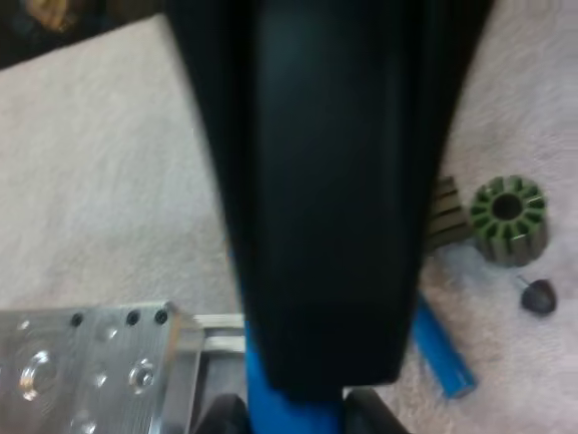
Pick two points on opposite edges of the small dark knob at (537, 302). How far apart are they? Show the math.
Real size: about 1.9 cm
Endpoints: (537, 280), (537, 315)
Size in the image = 315 - 280 = 35 px
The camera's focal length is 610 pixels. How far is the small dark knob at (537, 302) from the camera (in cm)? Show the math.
Depth = focal length * real size / size in the image = 610 * 1.9 / 35 = 33.1 cm
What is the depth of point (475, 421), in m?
0.338
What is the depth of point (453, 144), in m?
0.413
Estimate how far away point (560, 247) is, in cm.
35.6
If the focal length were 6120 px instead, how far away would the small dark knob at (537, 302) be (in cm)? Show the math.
Depth = focal length * real size / size in the image = 6120 * 1.9 / 35 = 332.2 cm
